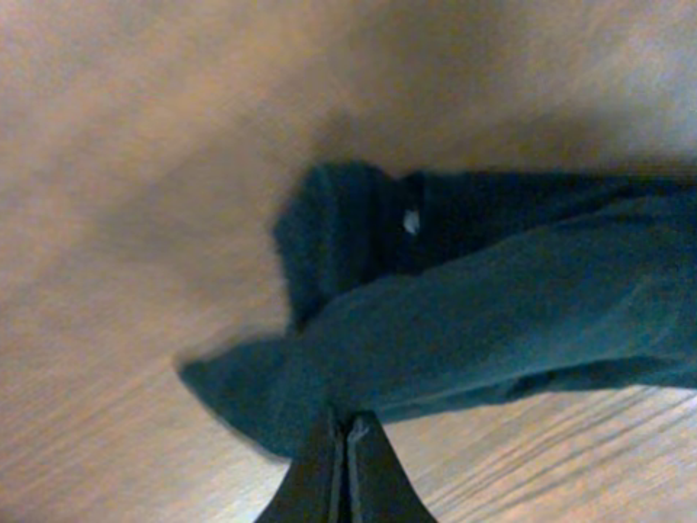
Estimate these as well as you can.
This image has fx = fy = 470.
- Judging by depth only, is point [384, 469] nearer to the viewer than point [645, 156]?
[1] Yes
[2] No
- [1]
- Estimate depth: point [333, 95].
[1] 24.6 centimetres
[2] 35.7 centimetres
- [1]
- In this photo, does point [443, 467] lie less than 20 centimetres from the point the shot was taken from?
[1] No
[2] Yes
- [1]
- distance from camera to point [83, 51]?
[1] 17.6 centimetres
[2] 12.2 centimetres
[3] 36.4 centimetres
[4] 25.3 centimetres
- [4]
- Depth reading at point [551, 42]?
[1] 10.0 centimetres
[2] 15.3 centimetres
[3] 23.6 centimetres
[4] 6.5 centimetres
- [3]
- depth from camera for point [609, 96]
[1] 13.0 centimetres
[2] 23.6 centimetres
[3] 42.7 centimetres
- [2]
- How much is the distance from point [551, 42] to point [609, 96]?
[1] 4.0 centimetres
[2] 7.4 centimetres
- [1]
